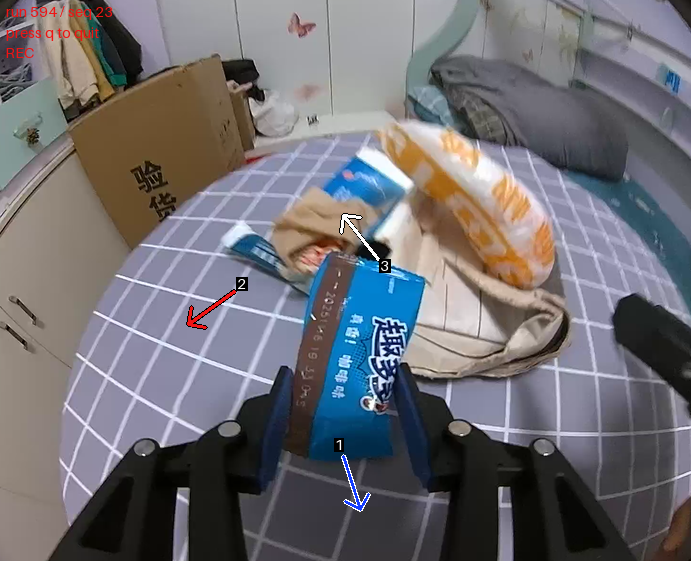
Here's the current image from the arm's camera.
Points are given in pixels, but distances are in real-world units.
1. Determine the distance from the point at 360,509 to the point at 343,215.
Close to 6.1 in.
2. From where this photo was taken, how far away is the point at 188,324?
Estimated at 6.5 in.
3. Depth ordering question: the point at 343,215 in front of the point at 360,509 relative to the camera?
no
